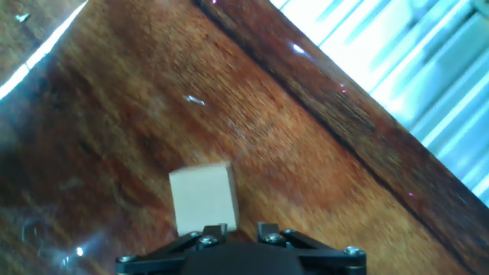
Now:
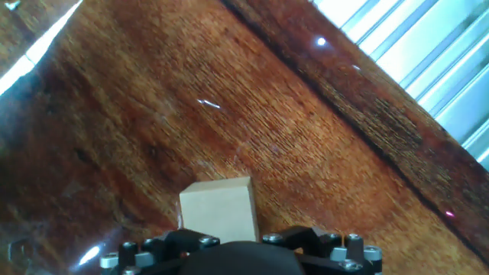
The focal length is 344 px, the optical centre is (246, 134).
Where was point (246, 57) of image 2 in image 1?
[225, 59]
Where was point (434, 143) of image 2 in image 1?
[385, 130]
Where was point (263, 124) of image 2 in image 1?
[240, 117]
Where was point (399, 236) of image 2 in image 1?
[357, 210]
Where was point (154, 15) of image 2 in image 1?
[145, 24]
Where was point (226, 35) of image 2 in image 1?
[207, 40]
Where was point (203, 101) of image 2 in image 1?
[189, 98]
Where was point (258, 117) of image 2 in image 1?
[236, 110]
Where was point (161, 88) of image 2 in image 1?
[152, 88]
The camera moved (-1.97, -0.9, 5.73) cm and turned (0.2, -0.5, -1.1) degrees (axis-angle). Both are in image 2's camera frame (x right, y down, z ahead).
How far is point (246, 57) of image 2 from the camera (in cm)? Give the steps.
In image 1: (225, 59)
Lens distortion: small
Corrected for the turn = (225, 59) rotated by (-0.2, 0.5, 1.1) degrees = (229, 60)
Parallax in x = 229 - 246 = -17 px
Pixels from centre = 229 - 246 = -17 px
Depth = (focal length · move right - pixels from centre · move ahead) / parallax = (344 · (-1.97) - (-17) · 5.73) / (-17) = (-677.68 - (-97.41)) / (-17) = -580.27 / (-17) = 34.1 cm
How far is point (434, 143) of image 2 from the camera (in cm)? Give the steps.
In image 1: (385, 130)
Lens distortion: small
Corrected for the turn = (385, 130) rotated by (-0.2, 0.5, 1.1) degrees = (389, 134)
Parallax in x = 389 - 434 = -45 px
Pixels from centre = 389 - 246 = 143 px
Depth = (focal length · move right - pixels from centre · move ahead) / parallax = (344 · (-1.97) - 143 · 5.73) / (-45) = (-677.68 - 819.39) / (-45) = -1497.07 / (-45) = 33.3 cm
